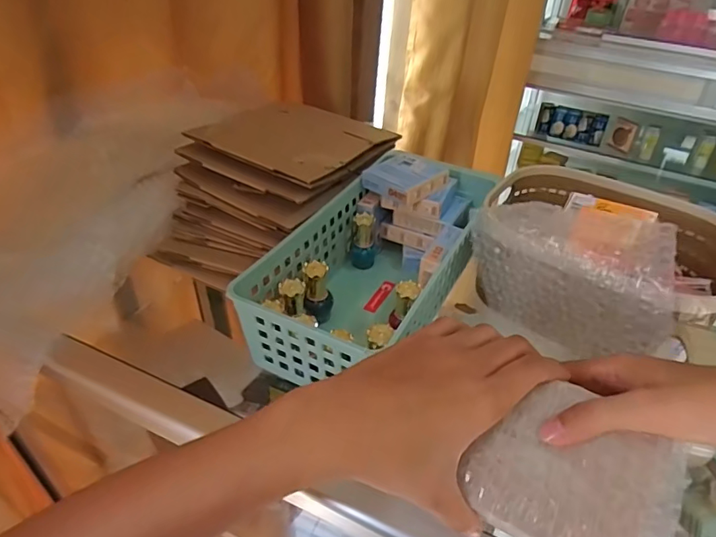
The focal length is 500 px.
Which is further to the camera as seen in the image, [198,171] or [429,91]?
[429,91]

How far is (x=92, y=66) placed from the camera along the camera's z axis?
23.30 inches

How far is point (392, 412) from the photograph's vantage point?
242mm

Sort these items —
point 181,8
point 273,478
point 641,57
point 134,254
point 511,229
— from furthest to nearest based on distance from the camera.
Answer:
point 641,57, point 181,8, point 134,254, point 511,229, point 273,478

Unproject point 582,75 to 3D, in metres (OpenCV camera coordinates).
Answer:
(0.744, -0.635, 1.626)

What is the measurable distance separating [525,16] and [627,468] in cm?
133.9

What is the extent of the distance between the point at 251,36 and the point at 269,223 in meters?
0.352

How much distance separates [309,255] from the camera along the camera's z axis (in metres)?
0.463

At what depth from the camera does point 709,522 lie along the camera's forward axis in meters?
0.483

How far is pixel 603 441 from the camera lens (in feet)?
0.852

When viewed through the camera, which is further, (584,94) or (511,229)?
(584,94)

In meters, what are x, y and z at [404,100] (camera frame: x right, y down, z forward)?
(0.103, -0.366, 1.090)

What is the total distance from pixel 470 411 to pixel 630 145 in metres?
1.661

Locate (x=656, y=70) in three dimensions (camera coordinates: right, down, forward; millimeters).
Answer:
(906, -598, 1485)

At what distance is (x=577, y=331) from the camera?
0.402 meters

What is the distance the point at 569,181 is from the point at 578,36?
55.61 inches

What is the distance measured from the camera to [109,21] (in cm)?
58.7

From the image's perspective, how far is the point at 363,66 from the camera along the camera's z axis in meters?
0.826

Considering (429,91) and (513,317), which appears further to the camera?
(429,91)

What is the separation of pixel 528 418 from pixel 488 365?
0.043 meters

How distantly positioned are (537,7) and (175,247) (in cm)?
128.3

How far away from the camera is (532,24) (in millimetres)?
1369

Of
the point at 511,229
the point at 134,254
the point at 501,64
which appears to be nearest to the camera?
the point at 511,229
